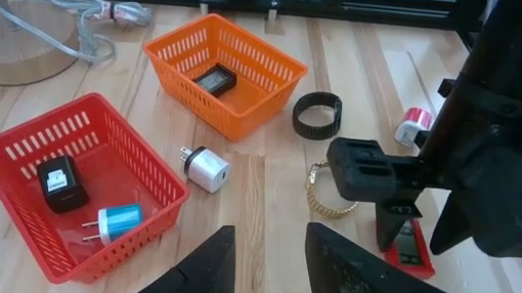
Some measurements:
Input: Can I get the width of the orange basket at (x=266, y=58)?
A. 28.9 cm B. 4.7 cm C. 15.8 cm D. 8.7 cm
Output: C
Input: From the camera's point of view, which is nearer: the orange basket at (x=266, y=58) or the red basket at (x=6, y=155)?
A. the orange basket B. the red basket
Output: B
